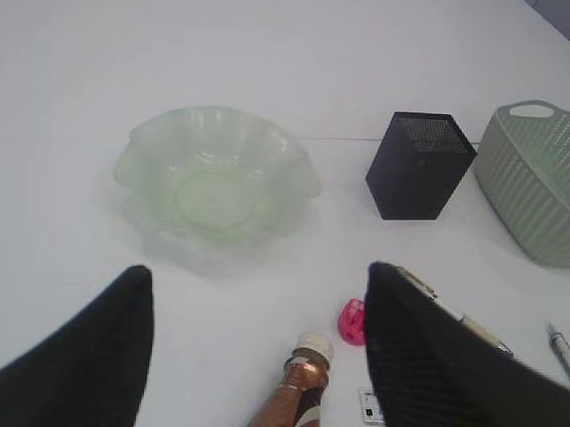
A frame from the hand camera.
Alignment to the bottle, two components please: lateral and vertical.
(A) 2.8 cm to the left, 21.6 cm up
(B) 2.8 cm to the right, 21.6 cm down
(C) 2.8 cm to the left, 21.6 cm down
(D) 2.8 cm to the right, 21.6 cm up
(B)

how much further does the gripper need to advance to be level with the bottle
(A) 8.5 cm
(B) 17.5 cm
(B)

